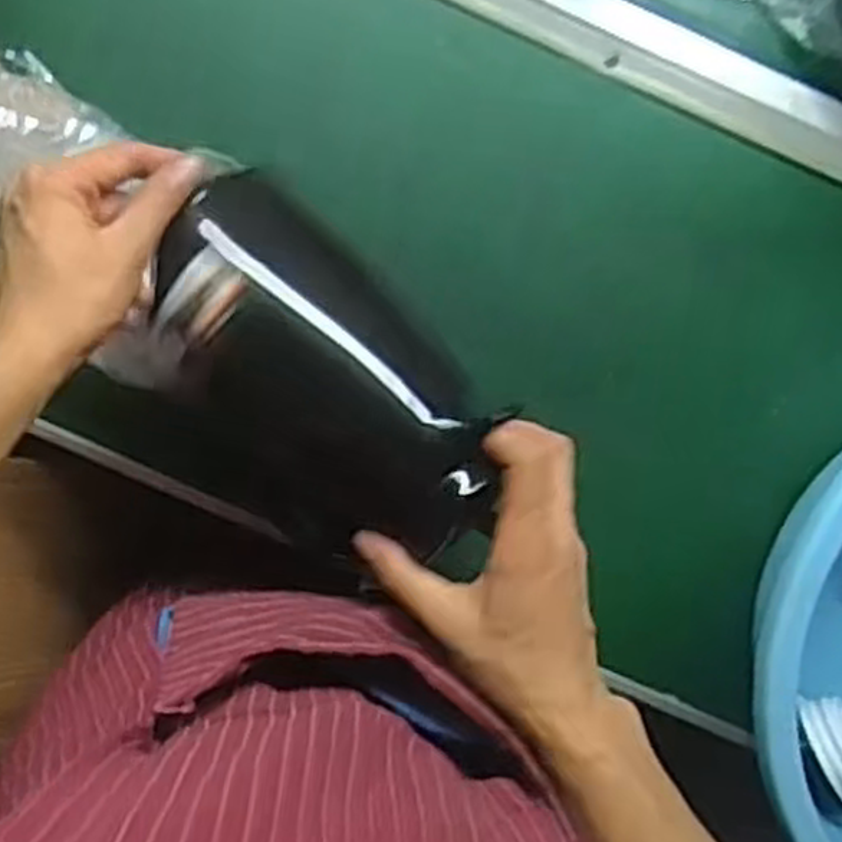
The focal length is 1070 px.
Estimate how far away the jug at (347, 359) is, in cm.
56.3
